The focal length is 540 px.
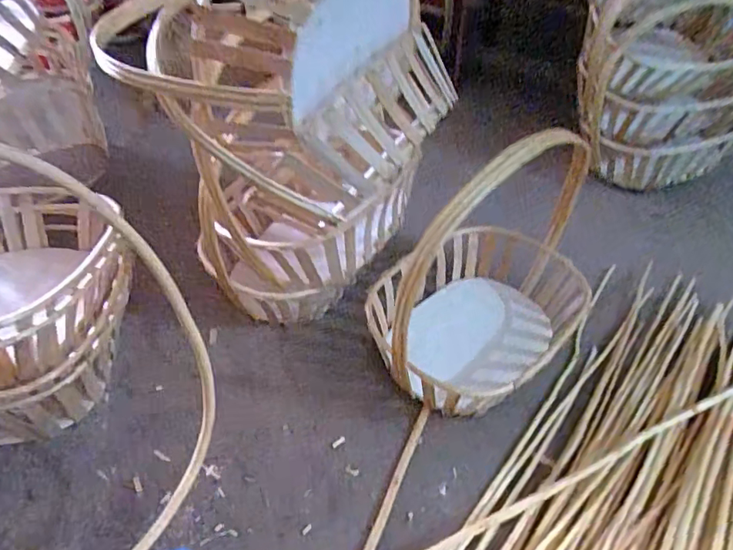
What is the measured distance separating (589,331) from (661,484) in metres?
0.32

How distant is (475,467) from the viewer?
2.608 feet

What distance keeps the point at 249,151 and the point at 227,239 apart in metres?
0.18

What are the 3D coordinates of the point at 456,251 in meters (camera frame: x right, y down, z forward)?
(0.173, -0.045, 1.042)

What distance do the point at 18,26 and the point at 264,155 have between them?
67.3 centimetres

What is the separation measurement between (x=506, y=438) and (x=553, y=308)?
302 mm

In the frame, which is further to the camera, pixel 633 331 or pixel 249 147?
pixel 633 331

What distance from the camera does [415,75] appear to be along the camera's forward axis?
81.9 cm

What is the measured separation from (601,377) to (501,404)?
0.19m

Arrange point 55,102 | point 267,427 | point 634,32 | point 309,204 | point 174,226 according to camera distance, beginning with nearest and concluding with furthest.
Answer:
point 309,204, point 267,427, point 55,102, point 634,32, point 174,226

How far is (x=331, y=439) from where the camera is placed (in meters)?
0.84

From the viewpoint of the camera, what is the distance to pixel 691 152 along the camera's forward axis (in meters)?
1.28

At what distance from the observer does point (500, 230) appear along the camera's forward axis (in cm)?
103.2

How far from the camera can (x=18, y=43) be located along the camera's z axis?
3.378 feet

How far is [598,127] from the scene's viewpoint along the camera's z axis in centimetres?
131.3

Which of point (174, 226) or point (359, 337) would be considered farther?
point (174, 226)

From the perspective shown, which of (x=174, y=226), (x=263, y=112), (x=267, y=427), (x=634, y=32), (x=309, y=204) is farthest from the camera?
(x=174, y=226)

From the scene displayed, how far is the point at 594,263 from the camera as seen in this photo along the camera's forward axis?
1.48m

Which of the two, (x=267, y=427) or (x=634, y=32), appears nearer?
(x=267, y=427)

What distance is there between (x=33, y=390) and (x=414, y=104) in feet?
2.23

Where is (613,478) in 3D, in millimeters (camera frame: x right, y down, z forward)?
(336, 278, 736)

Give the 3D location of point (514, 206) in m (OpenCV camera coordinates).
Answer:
(0.274, -0.127, 0.997)

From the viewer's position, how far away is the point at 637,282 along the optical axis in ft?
3.62
